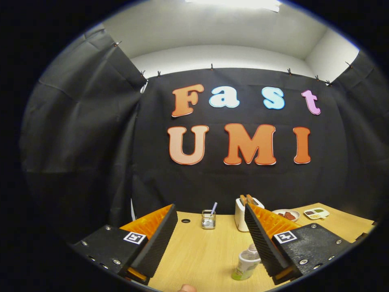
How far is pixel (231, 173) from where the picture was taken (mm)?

789 mm.

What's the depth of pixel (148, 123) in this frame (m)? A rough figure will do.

0.99 m.

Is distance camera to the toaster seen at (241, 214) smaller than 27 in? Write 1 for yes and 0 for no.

1

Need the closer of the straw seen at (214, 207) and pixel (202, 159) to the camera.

The straw seen at (214, 207) is in front.

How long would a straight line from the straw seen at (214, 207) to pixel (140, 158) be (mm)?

The distance is about 657 mm.

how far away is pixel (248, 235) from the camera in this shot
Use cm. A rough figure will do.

I'd estimate 43 cm.

